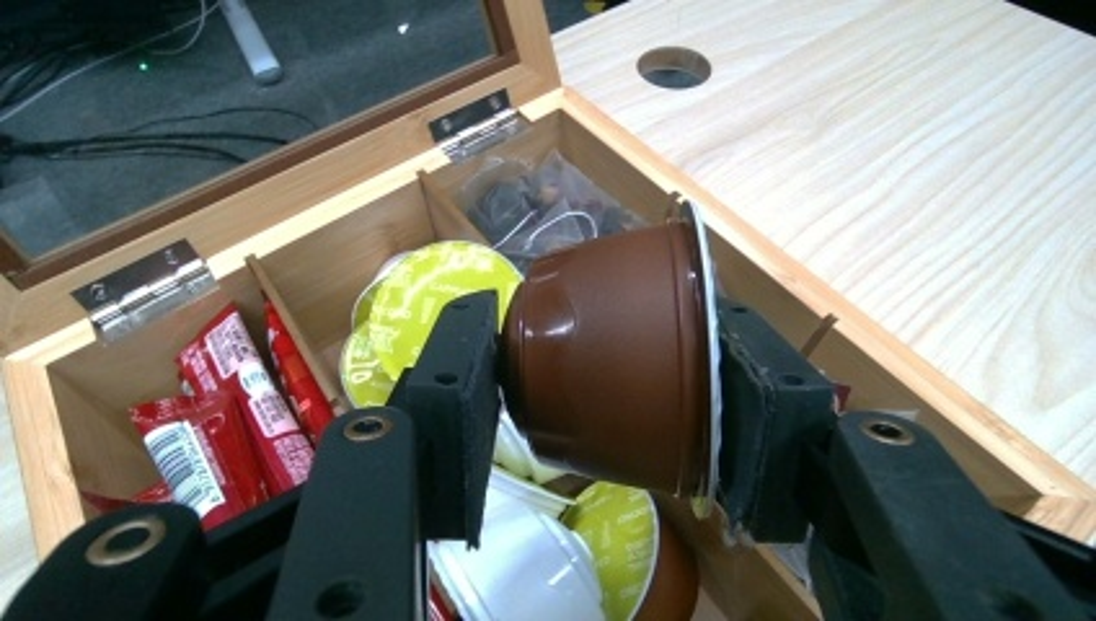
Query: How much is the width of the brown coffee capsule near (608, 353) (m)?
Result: I'd put it at 0.031m.
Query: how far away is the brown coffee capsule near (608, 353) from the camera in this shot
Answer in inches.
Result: The camera is 3.3in from the brown coffee capsule near (608, 353).
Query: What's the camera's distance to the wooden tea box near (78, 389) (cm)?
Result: Its depth is about 18.6cm.
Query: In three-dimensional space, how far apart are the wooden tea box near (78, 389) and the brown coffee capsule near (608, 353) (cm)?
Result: The distance is about 19.5cm.
